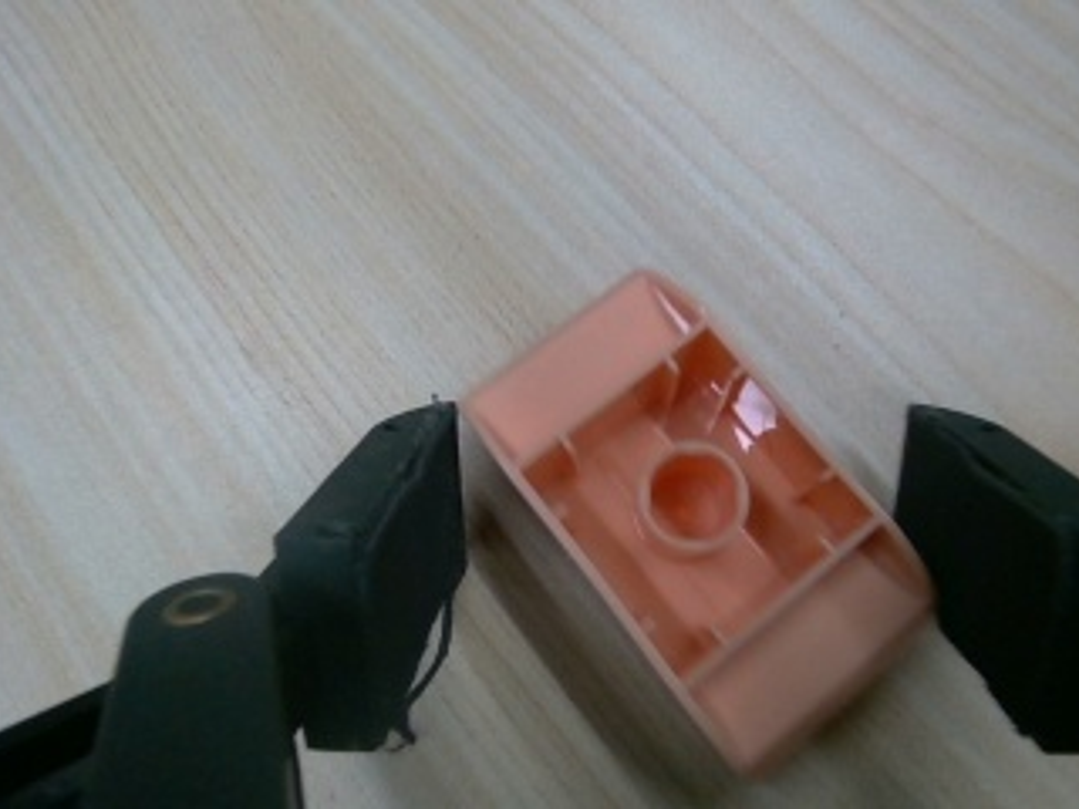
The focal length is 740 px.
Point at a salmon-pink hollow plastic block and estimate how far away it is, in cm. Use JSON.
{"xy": [750, 564], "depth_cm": 10.0}
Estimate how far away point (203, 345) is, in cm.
11.7
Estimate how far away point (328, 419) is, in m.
0.113
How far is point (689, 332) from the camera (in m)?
0.101
